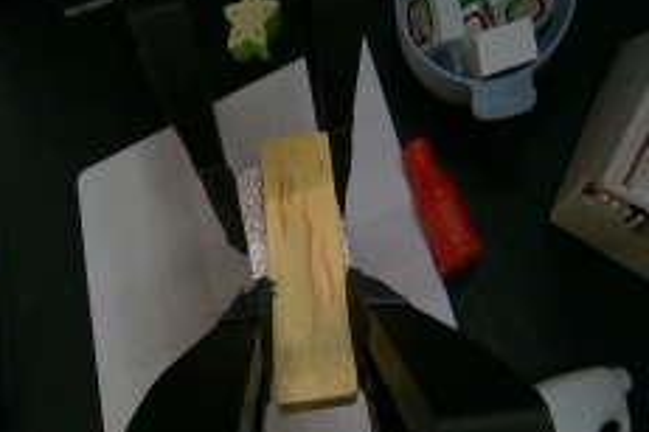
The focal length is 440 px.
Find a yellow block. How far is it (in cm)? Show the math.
Position in the image: (310, 318)
Endpoints: (270, 272), (343, 268)
Size in the image = √((343 − 270)² + (272 − 268)²) = 73 px
Physical size ≈ 2.3 cm
Depth = focal length × physical size ÷ size in the image = 440 × 2.3 ÷ 73 = 13.9 cm
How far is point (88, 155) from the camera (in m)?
0.390
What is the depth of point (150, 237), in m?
0.356
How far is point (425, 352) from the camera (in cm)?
9.3
